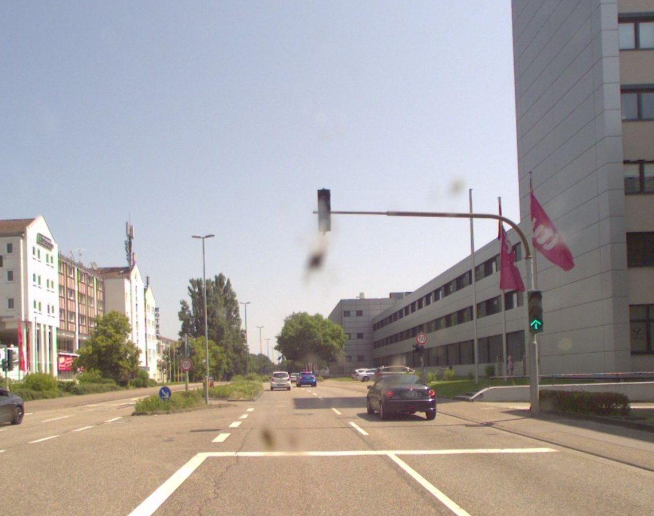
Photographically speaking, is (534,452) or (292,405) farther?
(292,405)

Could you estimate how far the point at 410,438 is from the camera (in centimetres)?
1179

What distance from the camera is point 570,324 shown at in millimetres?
29456

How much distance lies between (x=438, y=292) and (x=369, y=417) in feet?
162

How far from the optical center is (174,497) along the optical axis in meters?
6.35

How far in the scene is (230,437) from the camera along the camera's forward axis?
1224 centimetres

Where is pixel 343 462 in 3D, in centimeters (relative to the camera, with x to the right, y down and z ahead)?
(26, 334, 882)

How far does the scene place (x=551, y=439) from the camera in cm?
1135

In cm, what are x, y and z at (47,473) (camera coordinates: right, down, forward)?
(-441, 330, 796)

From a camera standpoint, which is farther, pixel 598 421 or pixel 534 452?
pixel 598 421

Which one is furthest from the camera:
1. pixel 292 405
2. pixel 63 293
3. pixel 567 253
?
pixel 63 293

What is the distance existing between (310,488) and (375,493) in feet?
2.77

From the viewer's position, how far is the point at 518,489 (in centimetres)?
678

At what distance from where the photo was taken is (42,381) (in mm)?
39510

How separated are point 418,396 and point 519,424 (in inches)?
113

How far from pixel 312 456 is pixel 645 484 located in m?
5.00

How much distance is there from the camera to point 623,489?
669 cm

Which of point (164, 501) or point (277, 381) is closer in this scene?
point (164, 501)

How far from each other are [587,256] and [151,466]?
25.1m

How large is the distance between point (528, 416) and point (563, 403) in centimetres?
99

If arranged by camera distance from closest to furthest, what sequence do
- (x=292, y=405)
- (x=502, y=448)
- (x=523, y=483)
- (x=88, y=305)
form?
(x=523, y=483), (x=502, y=448), (x=292, y=405), (x=88, y=305)

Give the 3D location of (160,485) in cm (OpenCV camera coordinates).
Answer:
(-224, 299, 686)

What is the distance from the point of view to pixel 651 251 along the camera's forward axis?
31395mm
